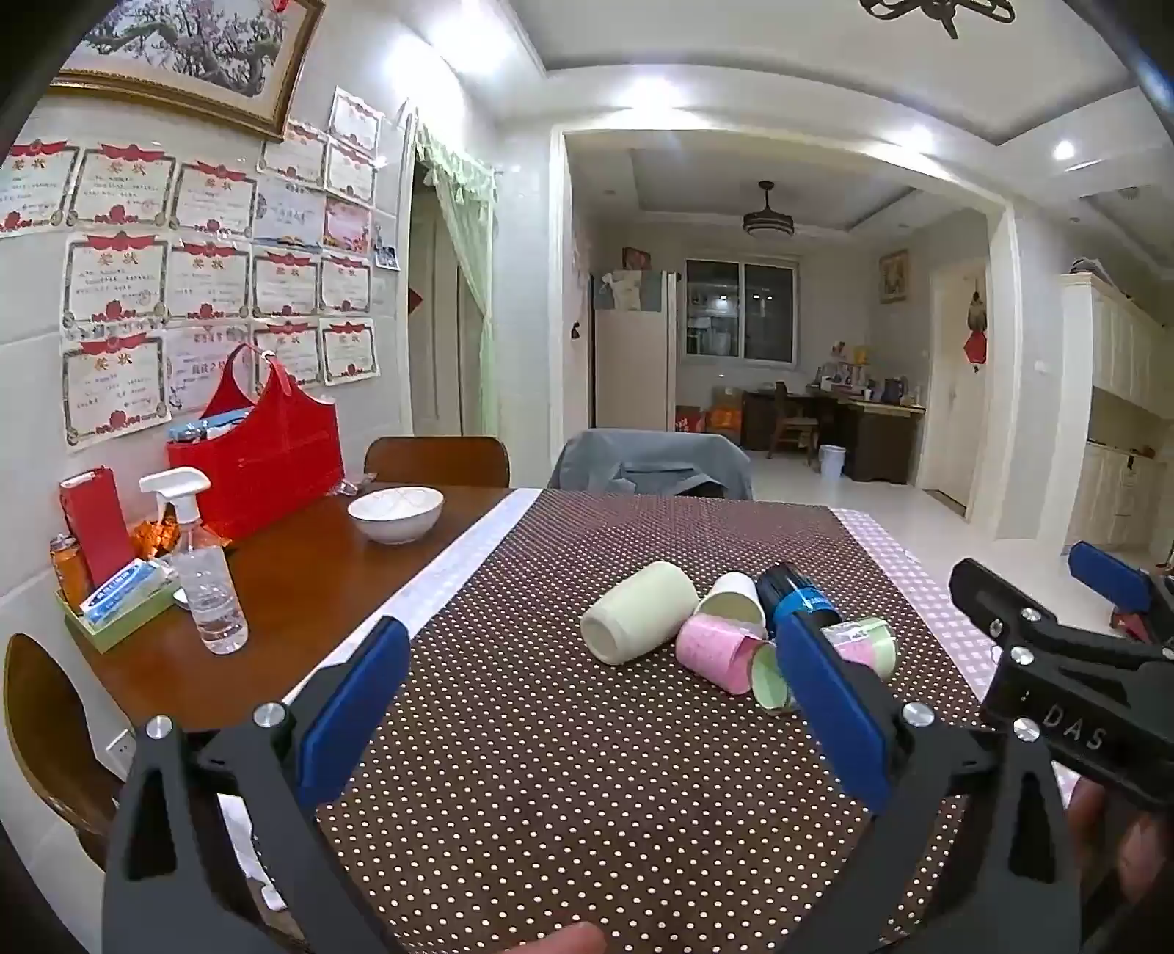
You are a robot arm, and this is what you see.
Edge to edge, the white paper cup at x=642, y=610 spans 7 centimeters.
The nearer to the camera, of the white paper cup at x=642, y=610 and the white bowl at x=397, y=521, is the white paper cup.
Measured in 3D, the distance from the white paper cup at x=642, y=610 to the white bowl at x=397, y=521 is 44 centimeters.
